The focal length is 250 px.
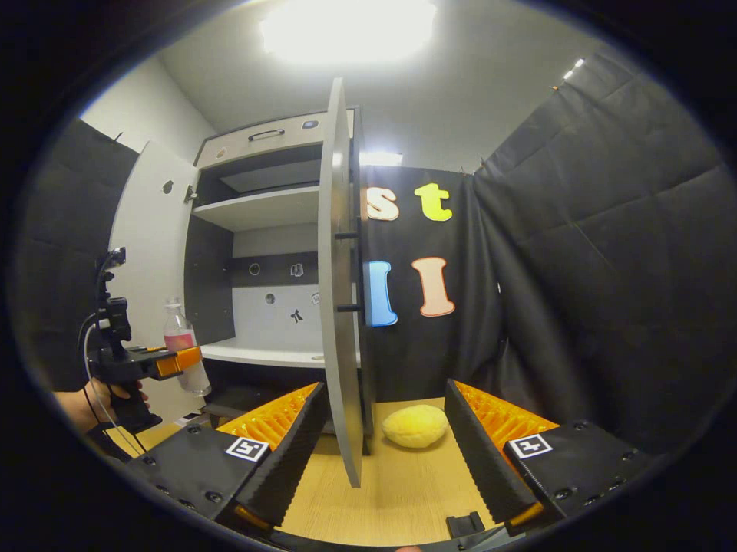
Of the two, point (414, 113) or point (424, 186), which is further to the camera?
point (414, 113)

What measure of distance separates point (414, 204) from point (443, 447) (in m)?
1.180

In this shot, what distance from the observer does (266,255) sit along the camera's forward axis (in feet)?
2.852

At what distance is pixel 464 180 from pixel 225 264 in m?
1.315

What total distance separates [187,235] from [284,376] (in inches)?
24.84

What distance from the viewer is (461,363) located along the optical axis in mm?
1000

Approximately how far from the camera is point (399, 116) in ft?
5.199

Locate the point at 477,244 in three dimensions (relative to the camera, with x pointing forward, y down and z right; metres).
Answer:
(1.118, -0.176, 0.532)

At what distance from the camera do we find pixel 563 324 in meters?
0.669

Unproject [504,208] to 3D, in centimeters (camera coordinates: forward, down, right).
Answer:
(98.2, -36.0, 62.4)

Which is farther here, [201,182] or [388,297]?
[388,297]

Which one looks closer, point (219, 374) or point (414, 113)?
point (219, 374)

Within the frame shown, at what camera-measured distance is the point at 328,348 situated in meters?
0.272

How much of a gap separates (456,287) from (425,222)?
1.279ft

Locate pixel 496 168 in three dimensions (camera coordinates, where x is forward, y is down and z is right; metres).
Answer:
(1.003, -0.620, 0.629)

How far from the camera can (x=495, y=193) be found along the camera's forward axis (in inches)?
40.94

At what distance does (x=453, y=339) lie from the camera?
3.369 feet

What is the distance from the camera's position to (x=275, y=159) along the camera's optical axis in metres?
0.650

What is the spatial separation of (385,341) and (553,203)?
36.35 inches

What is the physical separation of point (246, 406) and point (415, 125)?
2292mm

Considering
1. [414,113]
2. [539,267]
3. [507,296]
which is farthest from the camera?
[414,113]

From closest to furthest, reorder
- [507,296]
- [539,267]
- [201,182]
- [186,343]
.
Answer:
[186,343] → [201,182] → [539,267] → [507,296]

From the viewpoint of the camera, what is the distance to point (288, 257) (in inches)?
34.04
